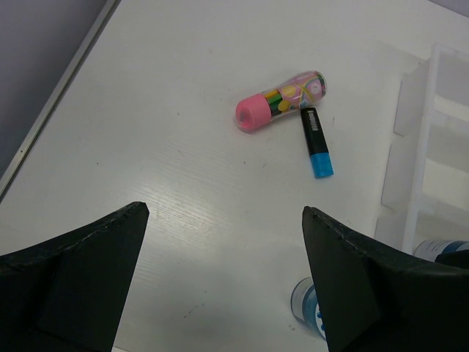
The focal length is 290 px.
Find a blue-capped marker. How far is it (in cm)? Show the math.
Pixel: (318, 149)
Opposite edges: (307, 108), (325, 177)
Size in pixels = √((325 - 307)² + (177 - 108)²) = 71 px
Actual size ≈ 10.5 cm
Depth = focal length × actual size / size in pixels = 290 × 10.5 / 71 = 42.9 cm
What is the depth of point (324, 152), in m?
0.405
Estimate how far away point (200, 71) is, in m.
0.422
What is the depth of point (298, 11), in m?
0.476
